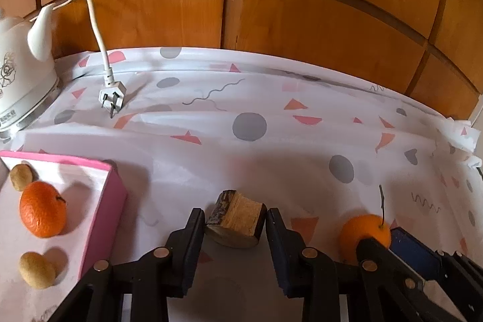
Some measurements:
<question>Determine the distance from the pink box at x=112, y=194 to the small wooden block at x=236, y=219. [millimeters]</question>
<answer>77 millimeters or so.</answer>
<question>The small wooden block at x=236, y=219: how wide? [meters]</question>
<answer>Looks like 0.030 meters.</answer>
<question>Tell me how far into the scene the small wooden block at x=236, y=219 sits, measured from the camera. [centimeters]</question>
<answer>Somewhere near 10.5 centimeters.</answer>
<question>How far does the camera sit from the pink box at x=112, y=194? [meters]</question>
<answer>0.110 meters or so.</answer>
